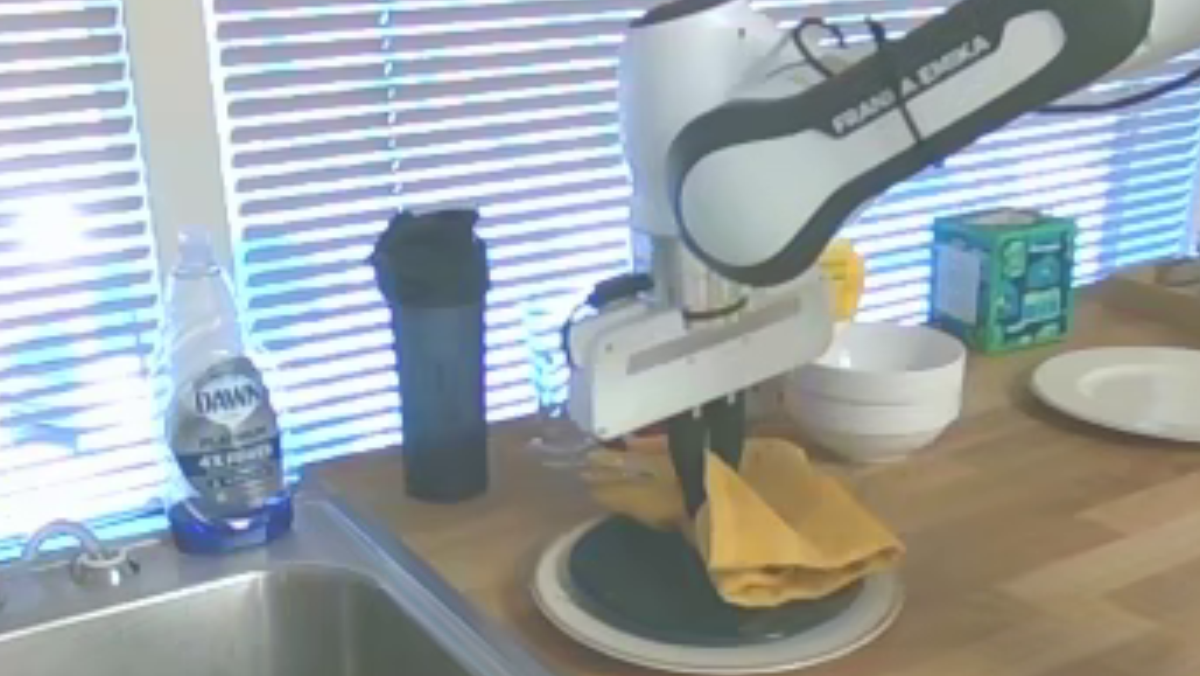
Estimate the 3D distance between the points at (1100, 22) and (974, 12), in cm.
5.5
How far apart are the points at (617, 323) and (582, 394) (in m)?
0.051
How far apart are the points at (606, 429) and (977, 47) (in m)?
0.337
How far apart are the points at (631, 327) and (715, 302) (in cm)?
5.4
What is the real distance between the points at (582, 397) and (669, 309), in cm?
7.8
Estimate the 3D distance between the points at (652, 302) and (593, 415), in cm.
8.1
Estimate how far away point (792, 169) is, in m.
0.704
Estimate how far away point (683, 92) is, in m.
0.805
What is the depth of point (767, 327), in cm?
93.0
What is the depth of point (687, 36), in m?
0.791
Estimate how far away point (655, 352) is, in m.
0.895
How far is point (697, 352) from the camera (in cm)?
90.9
